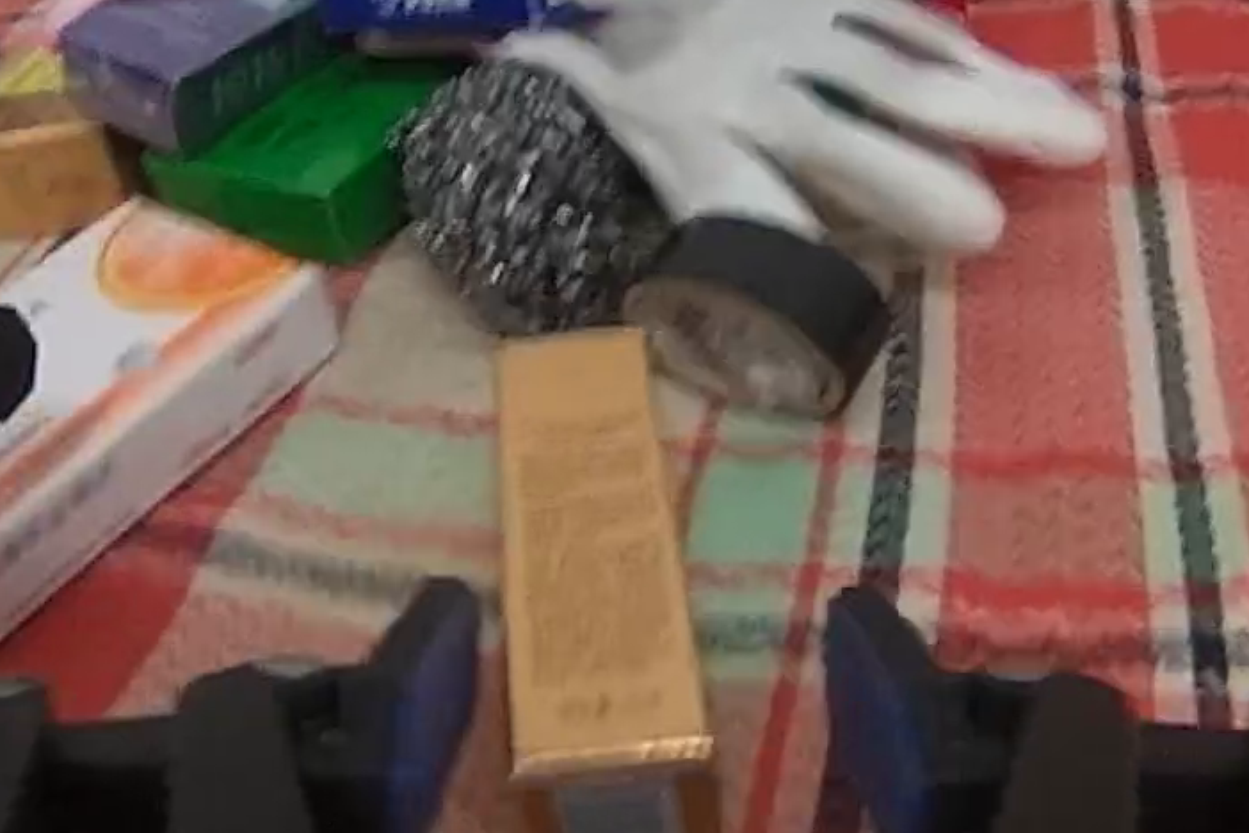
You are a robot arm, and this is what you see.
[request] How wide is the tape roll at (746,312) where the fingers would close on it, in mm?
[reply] 42
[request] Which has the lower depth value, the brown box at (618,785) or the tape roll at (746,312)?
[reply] brown box
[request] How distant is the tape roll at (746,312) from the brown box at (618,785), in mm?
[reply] 97
